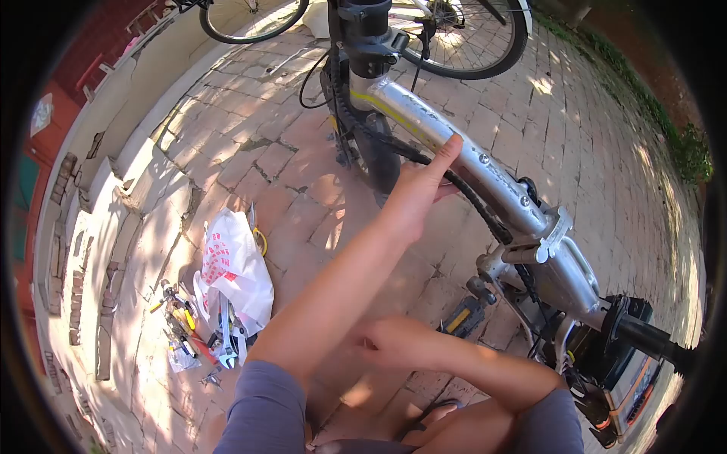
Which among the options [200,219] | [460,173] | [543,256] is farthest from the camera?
[200,219]

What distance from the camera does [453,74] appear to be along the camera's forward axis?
31.53 inches

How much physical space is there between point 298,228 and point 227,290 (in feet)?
0.934

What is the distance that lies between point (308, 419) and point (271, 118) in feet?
3.696

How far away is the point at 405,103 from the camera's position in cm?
24.0

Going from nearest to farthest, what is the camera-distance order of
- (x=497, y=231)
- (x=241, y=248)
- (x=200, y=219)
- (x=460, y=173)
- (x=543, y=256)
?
1. (x=543, y=256)
2. (x=460, y=173)
3. (x=497, y=231)
4. (x=241, y=248)
5. (x=200, y=219)

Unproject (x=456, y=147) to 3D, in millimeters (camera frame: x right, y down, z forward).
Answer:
(96, -92, 219)

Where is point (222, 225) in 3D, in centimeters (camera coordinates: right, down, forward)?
(-35.0, -2.5, 49.3)

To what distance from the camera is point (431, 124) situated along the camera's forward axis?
23.5cm

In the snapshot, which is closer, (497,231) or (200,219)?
(497,231)

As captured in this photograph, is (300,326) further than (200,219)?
No

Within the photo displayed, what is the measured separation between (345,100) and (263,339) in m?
0.357

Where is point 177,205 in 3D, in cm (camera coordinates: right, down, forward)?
(-77.8, -12.1, 71.9)

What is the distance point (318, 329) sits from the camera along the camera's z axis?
8.92 inches

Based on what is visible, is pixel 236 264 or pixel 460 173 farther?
pixel 236 264

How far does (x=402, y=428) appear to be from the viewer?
0.541 m

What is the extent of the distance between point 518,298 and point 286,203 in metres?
0.686

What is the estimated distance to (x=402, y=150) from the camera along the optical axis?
333mm

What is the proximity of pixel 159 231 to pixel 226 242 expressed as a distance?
553 millimetres

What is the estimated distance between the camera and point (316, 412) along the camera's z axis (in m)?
0.564

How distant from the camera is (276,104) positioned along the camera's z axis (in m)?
0.843

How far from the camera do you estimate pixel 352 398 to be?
56.4cm

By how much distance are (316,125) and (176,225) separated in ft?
2.265
